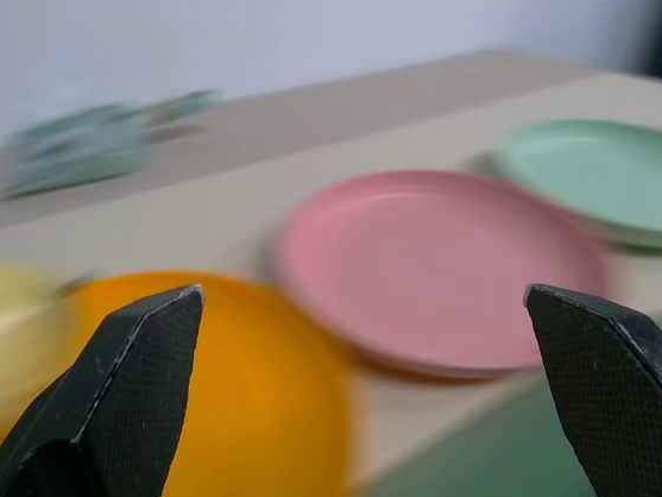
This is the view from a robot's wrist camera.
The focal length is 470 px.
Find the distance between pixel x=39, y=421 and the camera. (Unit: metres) 0.058 metres
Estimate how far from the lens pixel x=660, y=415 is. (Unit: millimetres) 63 millimetres
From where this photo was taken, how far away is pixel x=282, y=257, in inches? 11.0 inches
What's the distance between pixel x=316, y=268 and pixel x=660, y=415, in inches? 9.2 inches
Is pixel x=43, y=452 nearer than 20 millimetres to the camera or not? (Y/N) N
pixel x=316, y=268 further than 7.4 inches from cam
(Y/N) Y
